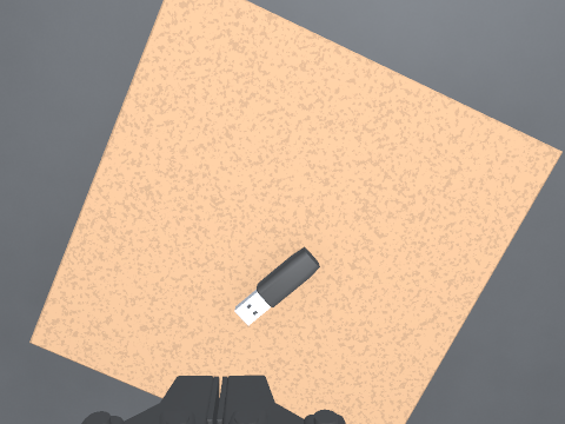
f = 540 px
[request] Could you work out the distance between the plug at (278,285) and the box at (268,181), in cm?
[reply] about 3.9 cm
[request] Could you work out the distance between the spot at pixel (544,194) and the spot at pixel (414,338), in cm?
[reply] about 8.6 cm
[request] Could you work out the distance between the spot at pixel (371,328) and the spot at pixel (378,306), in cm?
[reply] about 0.9 cm
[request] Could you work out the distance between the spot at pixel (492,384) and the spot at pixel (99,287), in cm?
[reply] about 18.5 cm
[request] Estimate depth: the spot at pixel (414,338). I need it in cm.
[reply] about 21.9 cm
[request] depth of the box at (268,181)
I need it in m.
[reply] about 0.205 m
